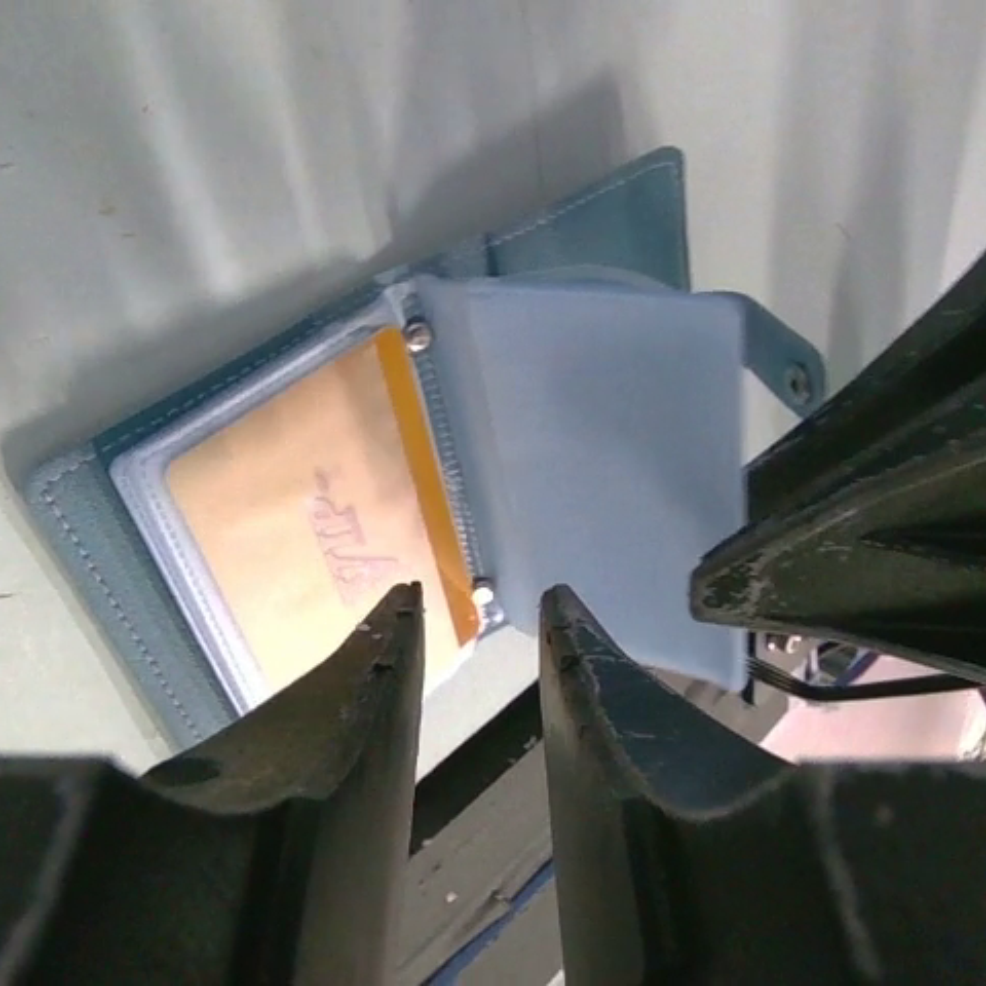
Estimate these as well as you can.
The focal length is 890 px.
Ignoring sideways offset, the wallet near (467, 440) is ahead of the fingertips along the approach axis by 2.2 inches.
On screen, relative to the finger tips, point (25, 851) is lower.
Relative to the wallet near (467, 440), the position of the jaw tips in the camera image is lower.
